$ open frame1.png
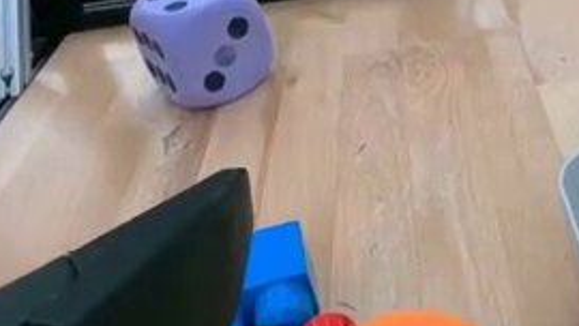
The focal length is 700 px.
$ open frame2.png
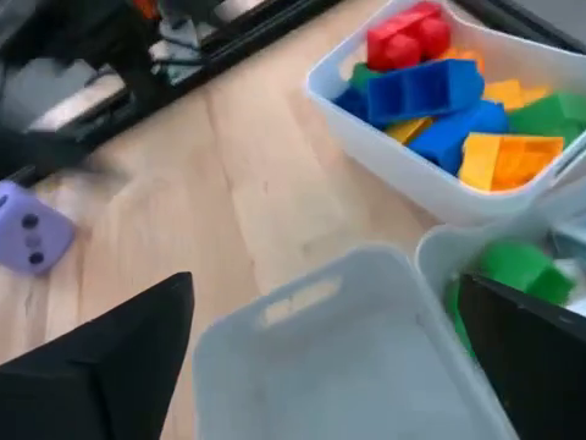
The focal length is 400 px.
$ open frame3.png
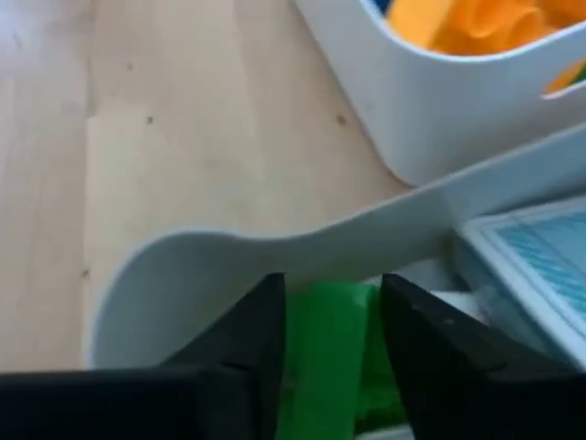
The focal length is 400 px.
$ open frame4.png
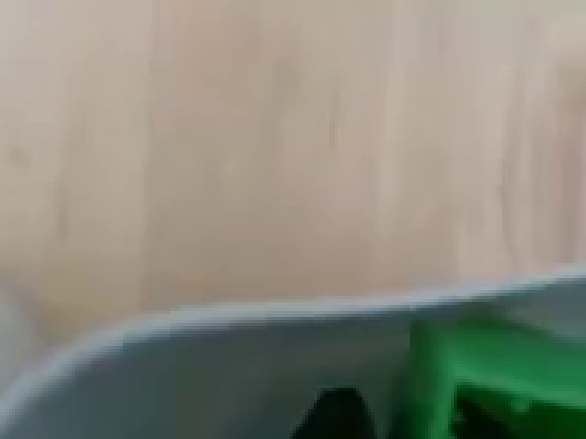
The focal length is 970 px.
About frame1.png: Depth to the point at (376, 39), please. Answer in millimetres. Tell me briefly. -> Around 567 millimetres.
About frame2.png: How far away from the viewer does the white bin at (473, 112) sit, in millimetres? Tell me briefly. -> It's roughly 245 millimetres from the lens.
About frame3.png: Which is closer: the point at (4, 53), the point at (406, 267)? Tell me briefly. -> Should be the point at (406, 267).
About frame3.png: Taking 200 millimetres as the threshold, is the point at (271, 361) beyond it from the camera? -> No
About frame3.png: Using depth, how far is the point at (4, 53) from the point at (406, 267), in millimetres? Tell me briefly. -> I'd say 217 millimetres.
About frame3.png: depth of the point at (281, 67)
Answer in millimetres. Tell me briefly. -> The camera is 166 millimetres from the point at (281, 67).
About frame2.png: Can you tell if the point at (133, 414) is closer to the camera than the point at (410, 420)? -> Yes
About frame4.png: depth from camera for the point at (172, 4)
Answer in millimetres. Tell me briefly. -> I'd say 148 millimetres.
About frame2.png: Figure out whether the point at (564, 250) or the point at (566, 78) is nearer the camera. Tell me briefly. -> That's the point at (564, 250).
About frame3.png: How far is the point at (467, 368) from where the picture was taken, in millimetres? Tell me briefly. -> I'd say 61 millimetres.
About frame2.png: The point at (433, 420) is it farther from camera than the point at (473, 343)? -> Yes
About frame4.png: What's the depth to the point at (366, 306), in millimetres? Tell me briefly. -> 132 millimetres, roughly.
